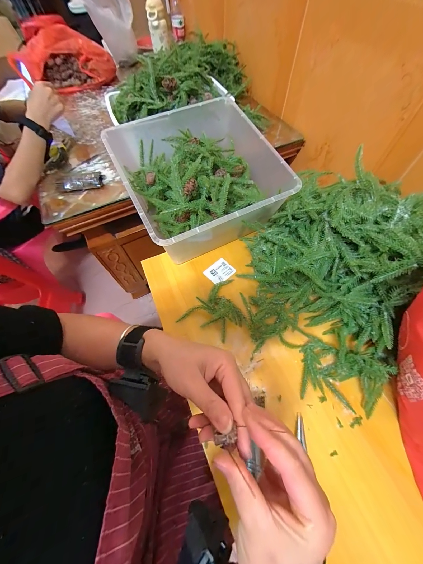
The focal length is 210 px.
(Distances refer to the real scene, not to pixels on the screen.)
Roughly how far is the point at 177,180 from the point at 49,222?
367 millimetres

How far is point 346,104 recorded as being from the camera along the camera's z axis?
55.3 centimetres

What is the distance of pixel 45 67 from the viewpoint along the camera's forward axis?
0.888 m

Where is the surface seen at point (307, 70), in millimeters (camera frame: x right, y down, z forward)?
(284, -620, 609)

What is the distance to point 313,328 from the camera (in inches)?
15.65

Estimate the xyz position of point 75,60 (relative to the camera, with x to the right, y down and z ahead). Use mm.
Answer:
(-606, -989, 935)

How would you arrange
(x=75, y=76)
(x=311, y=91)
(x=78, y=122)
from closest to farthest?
1. (x=311, y=91)
2. (x=78, y=122)
3. (x=75, y=76)

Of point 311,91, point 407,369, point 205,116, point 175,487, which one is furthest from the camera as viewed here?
point 311,91

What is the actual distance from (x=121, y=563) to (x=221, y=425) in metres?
0.135

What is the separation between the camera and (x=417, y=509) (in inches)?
10.95

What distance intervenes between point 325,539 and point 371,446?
0.846ft

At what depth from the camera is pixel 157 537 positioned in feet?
0.990

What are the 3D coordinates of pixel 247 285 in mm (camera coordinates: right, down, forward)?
(78, 9, 445)

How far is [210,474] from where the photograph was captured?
0.348 m

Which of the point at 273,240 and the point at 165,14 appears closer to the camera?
the point at 273,240

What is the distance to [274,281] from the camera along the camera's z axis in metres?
0.403

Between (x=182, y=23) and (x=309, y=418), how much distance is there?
1.890 meters

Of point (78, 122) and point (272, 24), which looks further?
point (272, 24)

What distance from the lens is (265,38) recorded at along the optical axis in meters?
1.065

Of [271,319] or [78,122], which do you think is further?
[78,122]

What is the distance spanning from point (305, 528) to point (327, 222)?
1.184 feet

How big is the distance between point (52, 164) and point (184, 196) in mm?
536

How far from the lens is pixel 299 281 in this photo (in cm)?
39.8
